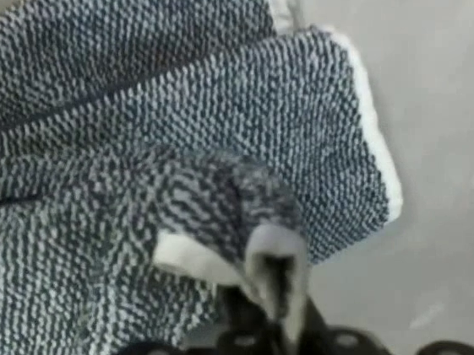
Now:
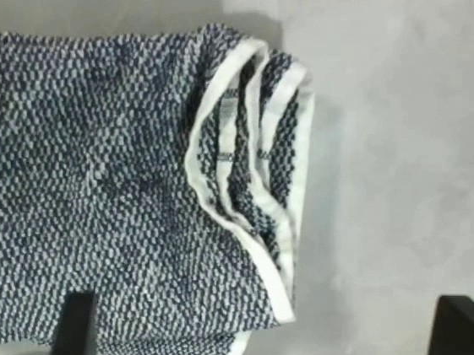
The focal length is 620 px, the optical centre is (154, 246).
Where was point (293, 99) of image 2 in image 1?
moved
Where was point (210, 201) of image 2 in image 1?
moved
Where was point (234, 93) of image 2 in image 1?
moved
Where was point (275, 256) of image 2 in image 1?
moved
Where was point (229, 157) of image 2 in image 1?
moved
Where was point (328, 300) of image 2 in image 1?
[472, 203]
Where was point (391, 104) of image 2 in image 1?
out of view
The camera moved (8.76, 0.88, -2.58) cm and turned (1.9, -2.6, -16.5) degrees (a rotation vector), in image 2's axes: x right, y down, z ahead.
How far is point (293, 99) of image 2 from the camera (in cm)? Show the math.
Same point in image 1: it moved, so can't triangulate
Depth by eye: about 26.4 cm
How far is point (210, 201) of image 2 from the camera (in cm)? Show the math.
Same point in image 1: it moved, so can't triangulate
Depth by eye: about 26.4 cm
